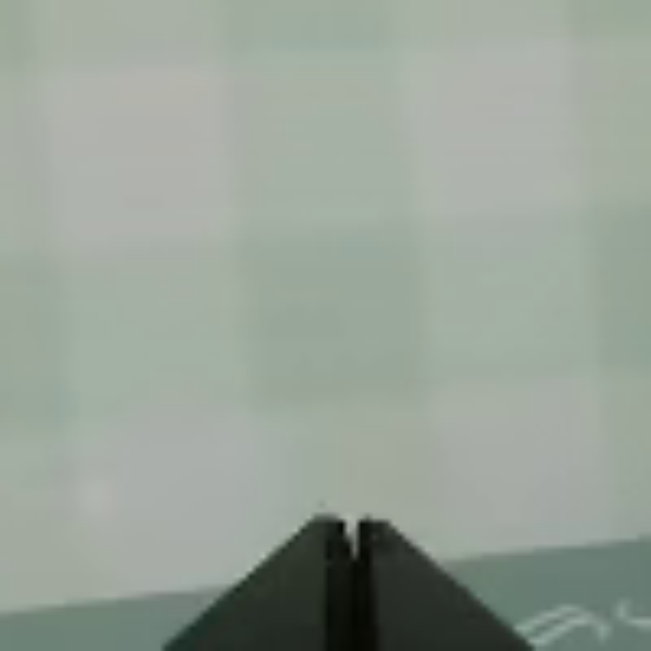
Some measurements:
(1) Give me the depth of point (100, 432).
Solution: roughly 33.9 cm
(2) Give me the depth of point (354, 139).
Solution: roughly 34.1 cm
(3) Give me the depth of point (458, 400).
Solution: roughly 34.7 cm
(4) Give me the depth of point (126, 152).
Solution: roughly 33.6 cm
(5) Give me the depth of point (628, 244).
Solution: roughly 34.9 cm
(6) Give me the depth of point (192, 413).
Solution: roughly 34.0 cm
